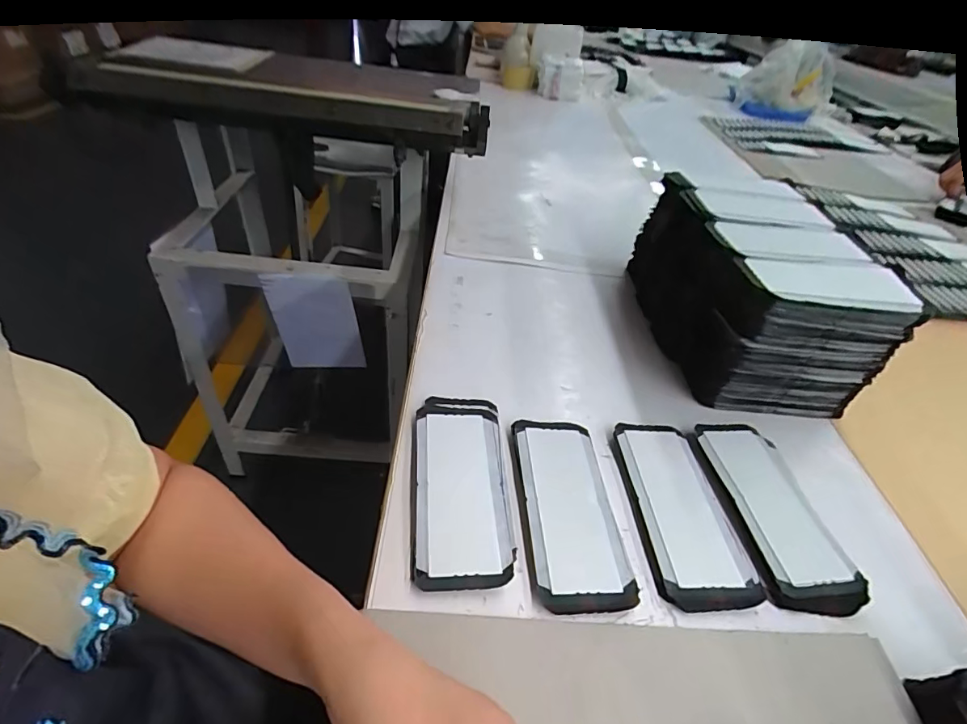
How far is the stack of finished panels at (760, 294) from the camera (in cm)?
56.5
